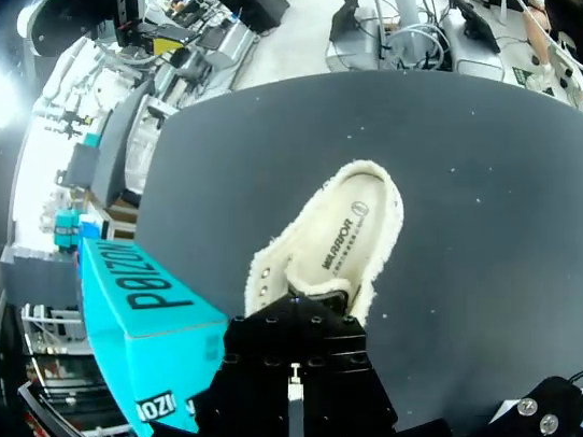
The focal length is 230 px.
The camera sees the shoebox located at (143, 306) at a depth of 24 centimetres.
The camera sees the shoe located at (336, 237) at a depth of 21 centimetres.
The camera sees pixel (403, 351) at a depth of 18 centimetres.
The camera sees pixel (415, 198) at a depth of 20 centimetres.
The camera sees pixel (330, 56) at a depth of 79 centimetres.
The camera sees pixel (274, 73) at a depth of 138 centimetres.
